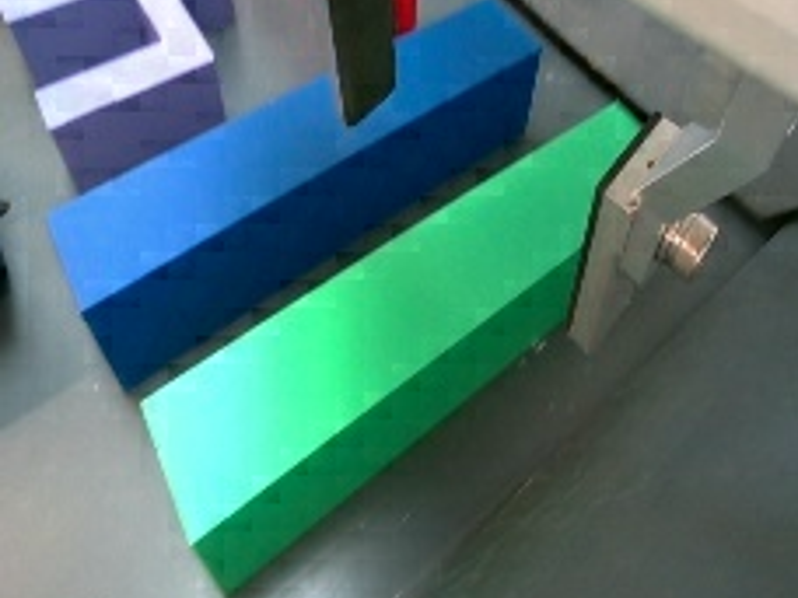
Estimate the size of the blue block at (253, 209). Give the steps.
True span ≈ 19.4 cm
Opposite edges: (78, 307), (537, 52)
Span in the image = √((537 − 78)² + (307 − 52)²) = 525 px
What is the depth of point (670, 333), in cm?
22.5
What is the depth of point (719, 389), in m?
0.18
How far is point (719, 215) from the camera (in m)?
0.26
